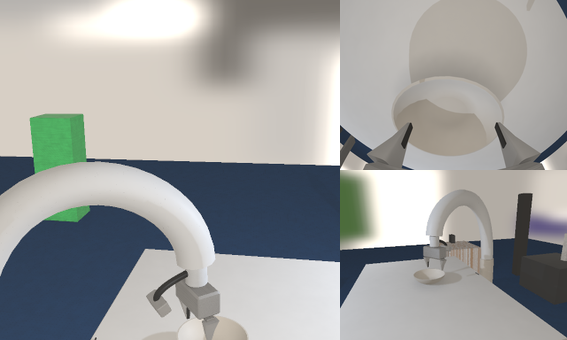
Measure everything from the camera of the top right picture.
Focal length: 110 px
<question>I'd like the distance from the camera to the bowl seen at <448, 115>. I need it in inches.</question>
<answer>Around 6.5in</answer>
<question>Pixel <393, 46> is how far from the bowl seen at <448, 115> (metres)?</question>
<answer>Around 0.131m</answer>
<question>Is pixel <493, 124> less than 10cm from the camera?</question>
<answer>No</answer>
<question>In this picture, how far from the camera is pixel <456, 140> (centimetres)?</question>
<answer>Around 17.7cm</answer>
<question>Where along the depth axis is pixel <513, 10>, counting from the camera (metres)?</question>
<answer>Around 0.100m</answer>
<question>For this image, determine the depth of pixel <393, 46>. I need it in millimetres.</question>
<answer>Around 121mm</answer>
